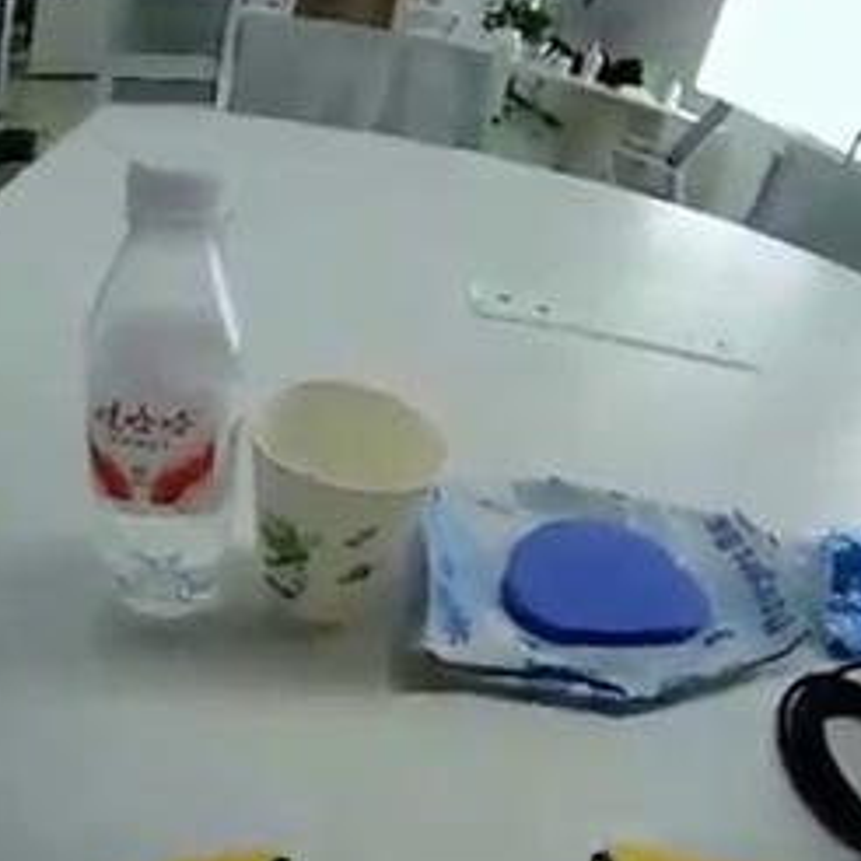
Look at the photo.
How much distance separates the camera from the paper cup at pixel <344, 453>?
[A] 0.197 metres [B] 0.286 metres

[B] 0.286 metres

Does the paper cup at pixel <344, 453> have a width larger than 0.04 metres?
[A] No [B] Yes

[B] Yes

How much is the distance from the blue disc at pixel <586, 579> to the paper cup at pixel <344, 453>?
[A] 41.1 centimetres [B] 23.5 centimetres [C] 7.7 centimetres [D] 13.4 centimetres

[D] 13.4 centimetres

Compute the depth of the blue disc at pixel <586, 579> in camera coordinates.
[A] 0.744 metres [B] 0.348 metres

[B] 0.348 metres

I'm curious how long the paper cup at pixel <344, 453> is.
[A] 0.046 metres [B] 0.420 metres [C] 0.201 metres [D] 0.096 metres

[D] 0.096 metres

